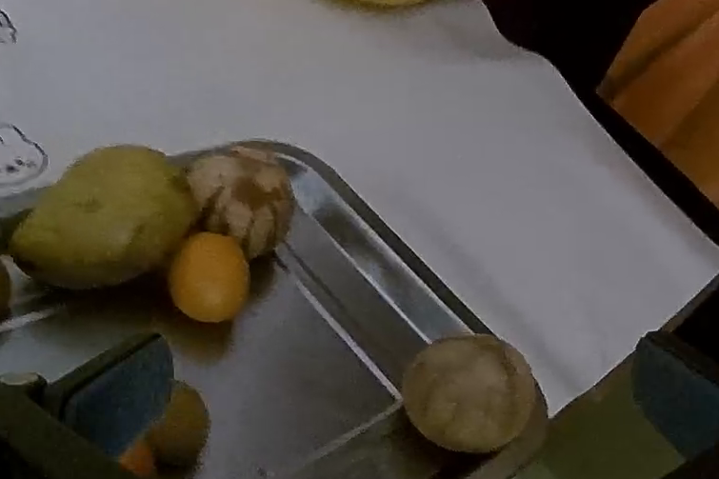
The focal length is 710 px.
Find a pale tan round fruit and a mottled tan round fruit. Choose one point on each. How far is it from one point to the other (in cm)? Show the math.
Pale tan round fruit: pixel (469, 407), depth ≈ 25.2 cm
Mottled tan round fruit: pixel (243, 202), depth ≈ 28.7 cm
Offset across the image ≈ 11.6 cm
Depth offset = 28.7 − 25.2 = 3.5 cm
Straight-line distance = √(offset across the image² + depth offset²) = √(11.6² + 3.5²) = 12.1 cm
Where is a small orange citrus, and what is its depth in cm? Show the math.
Position in the image: (209, 275)
Edge pixels: (199, 323), (219, 234)
Span in the image = √((219 − 199)² + (323 − 234)²) = 91 px
True span ≈ 3.6 cm
Depth = focal length × true span / span in the image = 710 × 3.6 / 91 = 28.1 cm
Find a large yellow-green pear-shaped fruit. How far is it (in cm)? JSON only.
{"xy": [105, 216], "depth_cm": 24.2}
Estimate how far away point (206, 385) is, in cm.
25.6
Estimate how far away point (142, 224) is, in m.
0.248
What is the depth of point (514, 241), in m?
0.402
